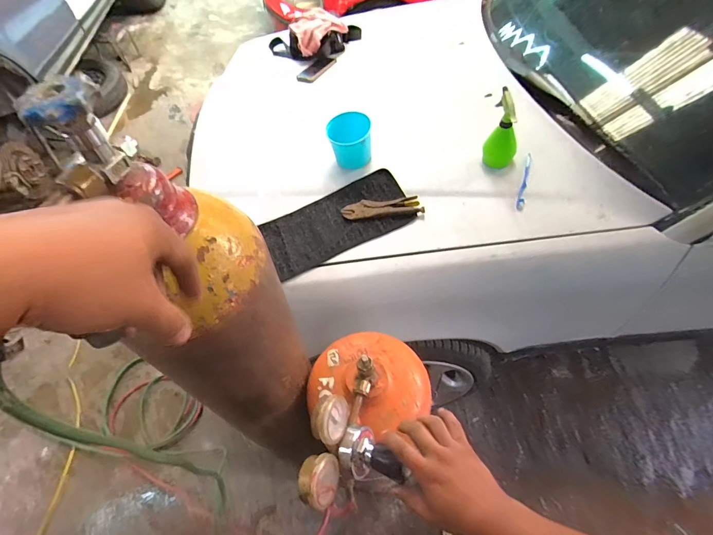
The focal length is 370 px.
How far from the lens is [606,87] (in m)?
1.472

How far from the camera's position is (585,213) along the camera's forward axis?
2.911ft

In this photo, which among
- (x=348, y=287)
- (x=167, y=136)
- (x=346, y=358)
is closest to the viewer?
(x=346, y=358)

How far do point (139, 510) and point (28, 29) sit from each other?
238.6 cm

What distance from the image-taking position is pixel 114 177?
0.340 metres

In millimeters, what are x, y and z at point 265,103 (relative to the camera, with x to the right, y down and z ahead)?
(-313, -565, 1277)

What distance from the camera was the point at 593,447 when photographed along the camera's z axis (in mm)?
1424

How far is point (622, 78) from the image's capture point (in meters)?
1.426

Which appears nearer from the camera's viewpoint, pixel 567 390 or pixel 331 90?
pixel 331 90

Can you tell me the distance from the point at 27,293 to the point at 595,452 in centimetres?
177.3

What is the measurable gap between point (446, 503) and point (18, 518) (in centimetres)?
164.6

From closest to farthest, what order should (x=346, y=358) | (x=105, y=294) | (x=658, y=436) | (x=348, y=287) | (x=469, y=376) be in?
(x=105, y=294) < (x=346, y=358) < (x=348, y=287) < (x=469, y=376) < (x=658, y=436)

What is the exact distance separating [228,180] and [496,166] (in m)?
0.763

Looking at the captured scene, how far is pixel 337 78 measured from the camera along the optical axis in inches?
48.96

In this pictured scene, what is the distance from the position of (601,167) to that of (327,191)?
0.708m

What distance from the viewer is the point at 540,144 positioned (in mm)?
916

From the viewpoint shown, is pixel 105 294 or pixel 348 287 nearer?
pixel 105 294

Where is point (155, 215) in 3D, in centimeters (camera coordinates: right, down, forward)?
(-13.5, -3.5, 24.9)

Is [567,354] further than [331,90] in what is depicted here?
Yes

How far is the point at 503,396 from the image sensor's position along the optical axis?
1497 millimetres

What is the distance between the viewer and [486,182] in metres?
0.954

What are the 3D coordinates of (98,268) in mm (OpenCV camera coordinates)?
(-143, 0, 206)

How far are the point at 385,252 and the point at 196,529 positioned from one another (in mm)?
1160
